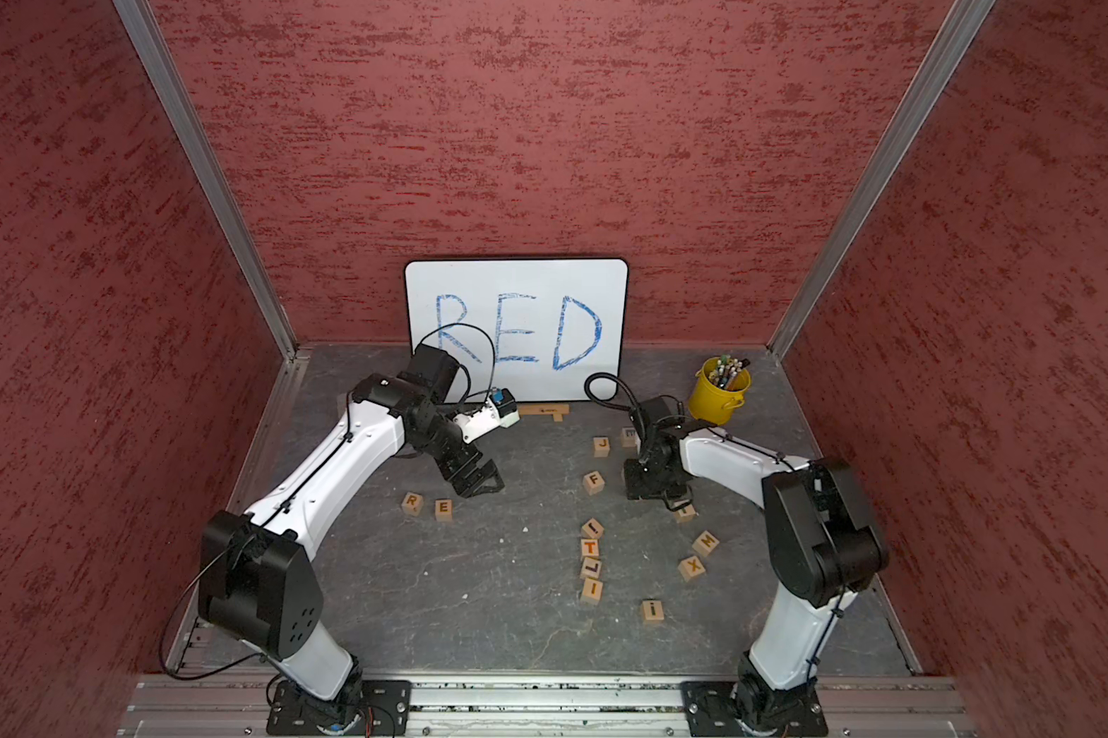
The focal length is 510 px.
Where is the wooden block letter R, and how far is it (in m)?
(412, 504), 0.941 m
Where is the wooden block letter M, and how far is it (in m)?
(706, 542), 0.898 m
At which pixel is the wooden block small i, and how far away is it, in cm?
(652, 610), 82.3 cm
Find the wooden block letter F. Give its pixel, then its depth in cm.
(594, 483), 96.7 cm
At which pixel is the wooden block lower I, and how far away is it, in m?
(593, 588), 0.844 m
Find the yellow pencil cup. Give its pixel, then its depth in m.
(721, 384), 0.996 m
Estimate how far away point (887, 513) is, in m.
0.916
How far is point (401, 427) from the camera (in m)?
0.578
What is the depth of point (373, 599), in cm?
86.0
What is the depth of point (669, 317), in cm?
120.3
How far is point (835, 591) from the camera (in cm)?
53.6
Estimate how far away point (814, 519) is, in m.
0.510
